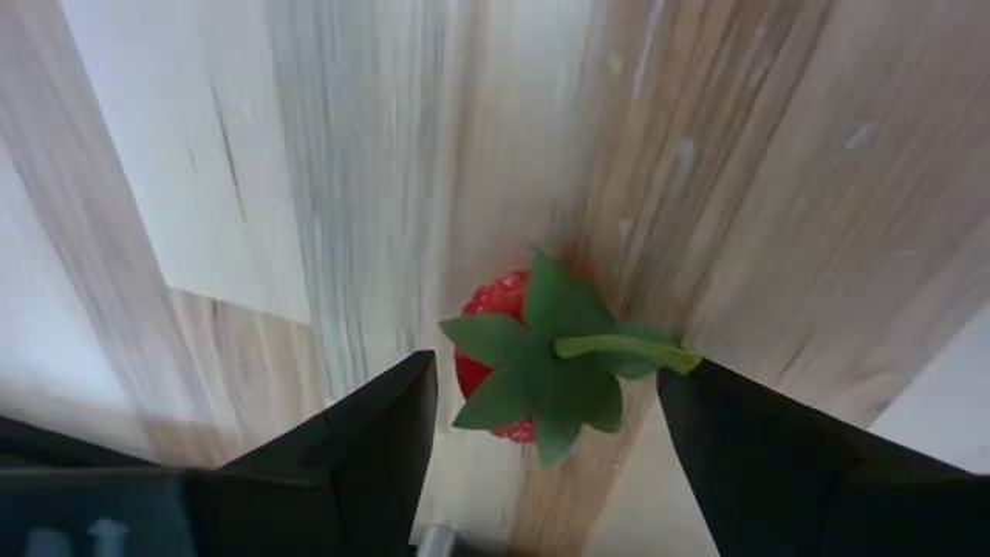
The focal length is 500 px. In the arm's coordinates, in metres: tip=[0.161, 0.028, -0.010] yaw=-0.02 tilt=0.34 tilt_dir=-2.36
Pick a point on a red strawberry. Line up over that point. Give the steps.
Red strawberry: at (500, 296)
Spot straight below the gripper: (546, 371)
Gap right in the image ≈ -0.008 m
Gap up in the image ≈ 0.024 m
Image right, in the arm's axes = (cos(yaw), sin(yaw)) = (cos(-0.02), sin(-0.02)) = (1.000, -0.020)
Image up, in the arm's axes = (-sin(yaw), cos(yaw)) = (0.020, 1.000)
Move = gap right × image right + gap up × image up = -0.008 × (1.000, -0.020) + 0.024 × (0.020, 1.000) = (-0.008, 0.024) m
New position = tip + move = (0.161, 0.028) + (-0.008, 0.024) = (0.153, 0.052) m
Length of the move = √((-0.008)² + 0.024²) = 0.025 m
Lined up before moving (within 0.02 m)? 0.025 ≥ 0.02, so no
